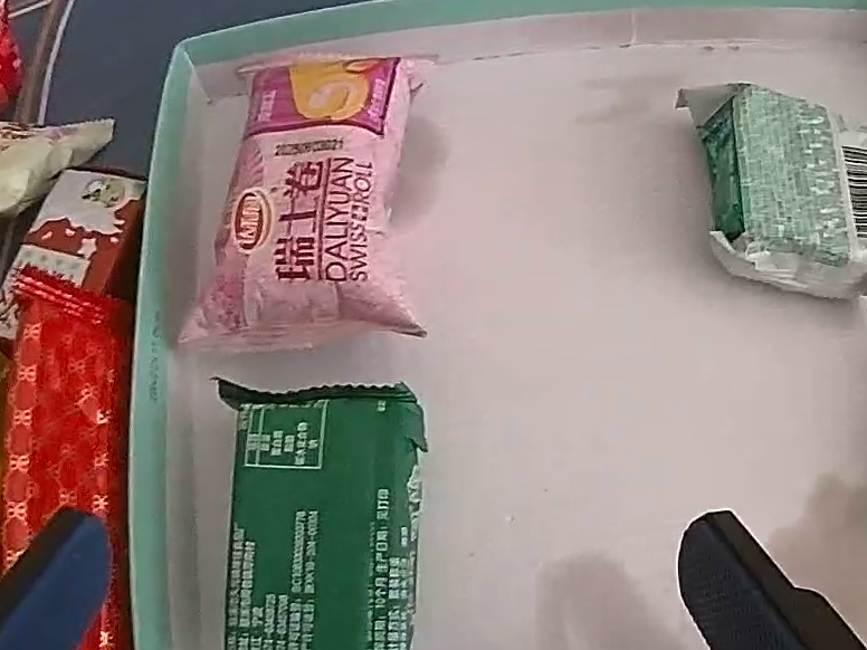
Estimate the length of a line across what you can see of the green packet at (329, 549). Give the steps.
True size: about 4.2 cm
Opposite edges: (229, 547), (416, 551)
Size in the image = sqrt((416 - 229)^2 + (551 - 547)^2) = 187 px
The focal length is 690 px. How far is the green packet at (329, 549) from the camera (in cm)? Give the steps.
Depth = focal length * true size / size in the image = 690 * 4.2 / 187 = 15.5 cm
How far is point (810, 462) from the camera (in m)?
0.163
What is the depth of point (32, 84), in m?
0.267
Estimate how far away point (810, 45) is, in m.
0.228
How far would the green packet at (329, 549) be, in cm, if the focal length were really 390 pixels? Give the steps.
Depth = focal length * true size / size in the image = 390 * 4.2 / 187 = 8.8 cm
